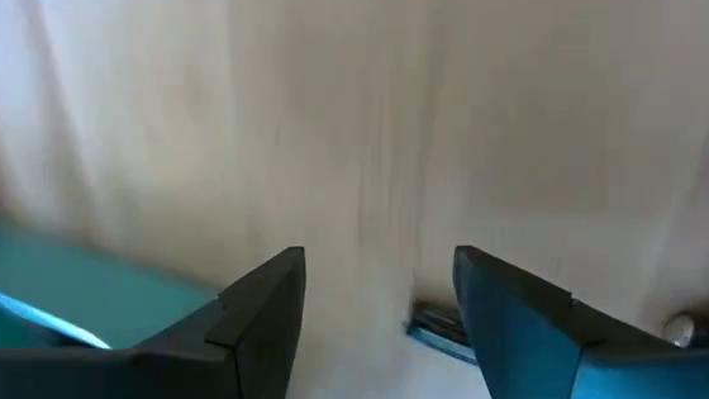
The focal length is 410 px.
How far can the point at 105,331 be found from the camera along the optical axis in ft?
0.528

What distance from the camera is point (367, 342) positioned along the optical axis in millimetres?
164

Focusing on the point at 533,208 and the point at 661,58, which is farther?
the point at 533,208

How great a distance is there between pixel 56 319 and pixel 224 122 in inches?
4.37

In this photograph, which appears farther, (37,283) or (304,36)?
(37,283)

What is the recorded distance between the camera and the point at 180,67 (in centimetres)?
14.3

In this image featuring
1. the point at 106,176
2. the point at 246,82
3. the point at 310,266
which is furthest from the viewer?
the point at 106,176

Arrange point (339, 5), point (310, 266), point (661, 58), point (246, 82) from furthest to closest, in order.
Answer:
point (310, 266) > point (246, 82) > point (339, 5) > point (661, 58)

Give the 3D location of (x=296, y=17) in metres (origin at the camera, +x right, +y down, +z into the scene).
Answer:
(-0.017, -0.054, 0.121)

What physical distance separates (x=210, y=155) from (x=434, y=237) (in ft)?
0.289

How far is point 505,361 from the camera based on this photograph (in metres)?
0.081

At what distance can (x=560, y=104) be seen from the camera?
0.347ft

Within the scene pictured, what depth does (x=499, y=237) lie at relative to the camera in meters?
0.126

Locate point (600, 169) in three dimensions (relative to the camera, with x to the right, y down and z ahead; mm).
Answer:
(65, -8, 109)

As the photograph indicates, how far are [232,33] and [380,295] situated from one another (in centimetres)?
10.4

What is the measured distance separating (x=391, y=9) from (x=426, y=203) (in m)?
0.058

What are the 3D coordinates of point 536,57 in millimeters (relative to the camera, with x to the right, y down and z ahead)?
(46, -36, 103)

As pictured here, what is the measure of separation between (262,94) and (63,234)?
0.505 ft

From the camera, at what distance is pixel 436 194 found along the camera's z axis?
0.420 feet

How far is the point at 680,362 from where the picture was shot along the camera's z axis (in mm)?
44

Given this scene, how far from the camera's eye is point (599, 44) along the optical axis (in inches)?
3.84

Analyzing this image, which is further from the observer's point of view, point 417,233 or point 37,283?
point 37,283
